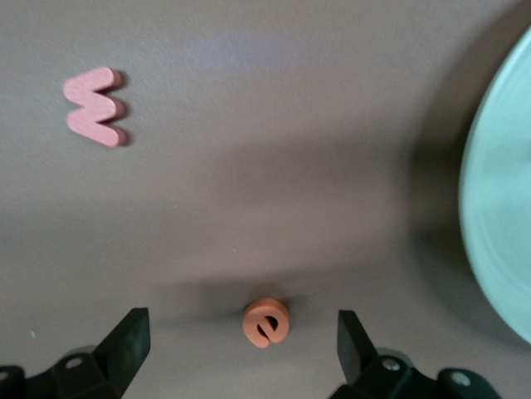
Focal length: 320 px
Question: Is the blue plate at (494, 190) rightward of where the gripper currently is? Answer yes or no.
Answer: Yes

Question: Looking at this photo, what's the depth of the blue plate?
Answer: 15.2 cm

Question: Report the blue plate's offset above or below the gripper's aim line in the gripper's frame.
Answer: Up by 6.5 cm

